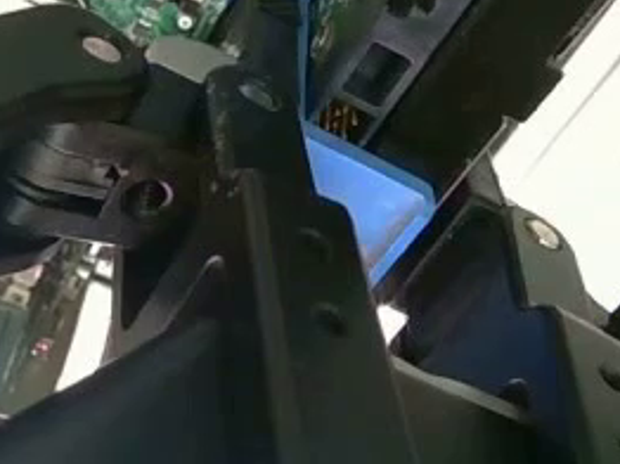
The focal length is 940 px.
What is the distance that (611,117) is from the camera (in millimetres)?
480

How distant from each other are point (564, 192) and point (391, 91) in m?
0.403

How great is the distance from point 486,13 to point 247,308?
55 millimetres

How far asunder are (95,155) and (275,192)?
27 millimetres

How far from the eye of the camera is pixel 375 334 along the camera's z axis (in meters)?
0.088

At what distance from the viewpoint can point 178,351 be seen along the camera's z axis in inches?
3.41

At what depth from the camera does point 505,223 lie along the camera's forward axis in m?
0.131

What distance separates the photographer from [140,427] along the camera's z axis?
78mm

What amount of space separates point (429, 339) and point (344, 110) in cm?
3.4

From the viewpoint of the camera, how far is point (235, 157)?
0.345ft

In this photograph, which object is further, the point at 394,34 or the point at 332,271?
the point at 394,34

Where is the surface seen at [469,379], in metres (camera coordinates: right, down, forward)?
(0.020, 0.018, 0.119)

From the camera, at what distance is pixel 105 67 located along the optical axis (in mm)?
110

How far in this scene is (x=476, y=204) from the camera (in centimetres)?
13.4

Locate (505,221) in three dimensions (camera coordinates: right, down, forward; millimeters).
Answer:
(27, -2, 132)

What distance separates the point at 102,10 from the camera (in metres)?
0.427

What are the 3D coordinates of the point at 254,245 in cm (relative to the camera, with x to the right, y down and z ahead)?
(-0.5, 0.1, 9.0)

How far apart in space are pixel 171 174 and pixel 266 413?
4.8cm

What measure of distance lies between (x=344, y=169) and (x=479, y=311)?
2.6 centimetres

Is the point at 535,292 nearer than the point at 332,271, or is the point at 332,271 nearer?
the point at 332,271
